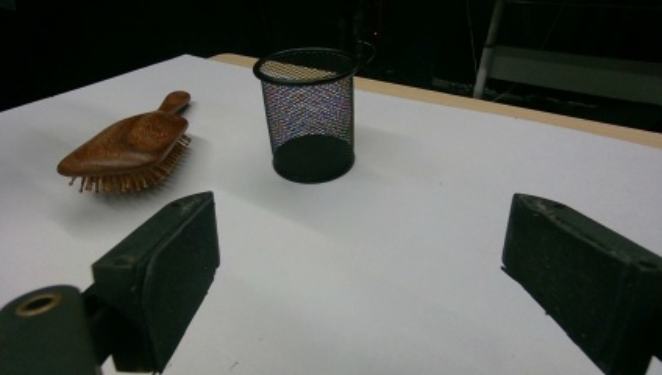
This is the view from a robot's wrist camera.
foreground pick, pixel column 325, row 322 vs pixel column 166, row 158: pixel column 325, row 322
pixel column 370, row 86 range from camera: 22 inches
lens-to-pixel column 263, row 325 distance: 8 inches
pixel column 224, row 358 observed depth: 7 inches
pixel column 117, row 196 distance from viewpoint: 12 inches
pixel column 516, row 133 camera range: 15 inches
